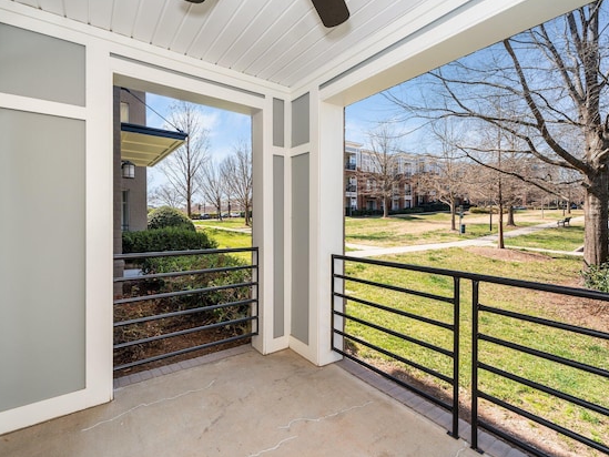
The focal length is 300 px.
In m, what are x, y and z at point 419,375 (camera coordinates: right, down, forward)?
(1.11, 1.41, 2.86)

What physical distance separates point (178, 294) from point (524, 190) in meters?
3.30

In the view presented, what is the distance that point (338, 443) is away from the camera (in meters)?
1.57

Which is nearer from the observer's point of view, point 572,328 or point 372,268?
point 572,328

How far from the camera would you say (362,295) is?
4.42m

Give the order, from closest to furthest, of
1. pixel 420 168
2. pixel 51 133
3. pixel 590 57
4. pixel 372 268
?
pixel 51 133 → pixel 590 57 → pixel 420 168 → pixel 372 268

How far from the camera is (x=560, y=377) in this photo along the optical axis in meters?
2.50

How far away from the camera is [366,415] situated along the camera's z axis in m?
1.79

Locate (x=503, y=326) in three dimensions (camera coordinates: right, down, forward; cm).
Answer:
(214, 106, 319)

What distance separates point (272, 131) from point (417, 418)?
2342 mm

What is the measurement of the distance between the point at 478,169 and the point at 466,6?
6.77ft

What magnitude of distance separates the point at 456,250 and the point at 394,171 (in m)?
1.15

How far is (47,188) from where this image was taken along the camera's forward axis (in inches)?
68.6

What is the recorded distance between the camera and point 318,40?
1.95 meters

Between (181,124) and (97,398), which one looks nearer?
(97,398)

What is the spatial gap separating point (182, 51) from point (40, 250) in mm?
1587

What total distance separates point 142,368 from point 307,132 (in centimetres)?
249

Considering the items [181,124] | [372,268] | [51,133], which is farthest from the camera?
[181,124]

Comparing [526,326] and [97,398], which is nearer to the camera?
[97,398]

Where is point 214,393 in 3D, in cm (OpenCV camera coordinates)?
(-60, 111, 202)

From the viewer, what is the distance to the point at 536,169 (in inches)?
110

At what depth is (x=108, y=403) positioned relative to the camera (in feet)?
6.27

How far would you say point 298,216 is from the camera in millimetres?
2635
